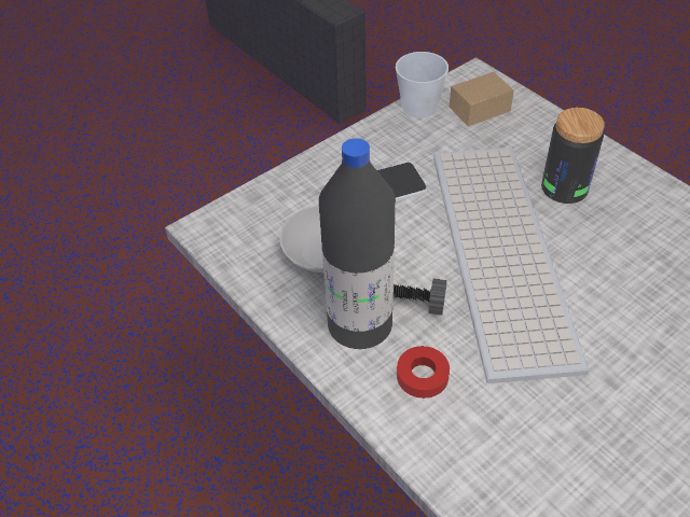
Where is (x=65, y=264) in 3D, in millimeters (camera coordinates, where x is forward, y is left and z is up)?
(2253, 786, -17)

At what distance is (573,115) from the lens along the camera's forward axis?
1157 millimetres

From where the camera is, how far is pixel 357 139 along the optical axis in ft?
2.84

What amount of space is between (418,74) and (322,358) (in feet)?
1.91

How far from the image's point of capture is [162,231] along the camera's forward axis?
2329 mm

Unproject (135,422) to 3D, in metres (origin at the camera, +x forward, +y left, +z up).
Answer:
(1.910, 0.499, -0.391)

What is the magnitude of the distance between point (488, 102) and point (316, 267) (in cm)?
43.6

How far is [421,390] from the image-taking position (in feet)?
3.27

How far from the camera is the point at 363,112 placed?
104.97 inches

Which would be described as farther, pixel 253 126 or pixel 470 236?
pixel 253 126

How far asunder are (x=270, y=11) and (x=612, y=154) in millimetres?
1612

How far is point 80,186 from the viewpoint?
2.46m

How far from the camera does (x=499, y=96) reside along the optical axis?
4.406 feet

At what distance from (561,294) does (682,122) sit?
5.768 feet

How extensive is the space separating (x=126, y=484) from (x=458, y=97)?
44.55 inches

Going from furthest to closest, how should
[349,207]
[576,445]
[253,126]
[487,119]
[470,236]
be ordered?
1. [253,126]
2. [487,119]
3. [470,236]
4. [576,445]
5. [349,207]

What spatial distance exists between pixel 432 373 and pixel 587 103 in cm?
188.8

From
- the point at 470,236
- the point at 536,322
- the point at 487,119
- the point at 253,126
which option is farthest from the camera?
the point at 253,126

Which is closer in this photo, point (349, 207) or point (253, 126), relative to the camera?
point (349, 207)

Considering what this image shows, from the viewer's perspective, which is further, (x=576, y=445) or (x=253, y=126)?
(x=253, y=126)

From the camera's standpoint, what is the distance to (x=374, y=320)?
1021 millimetres

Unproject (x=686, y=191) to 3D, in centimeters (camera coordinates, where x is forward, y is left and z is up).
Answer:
(124.1, -52.8, 10.4)

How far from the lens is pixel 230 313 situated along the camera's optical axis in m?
2.12
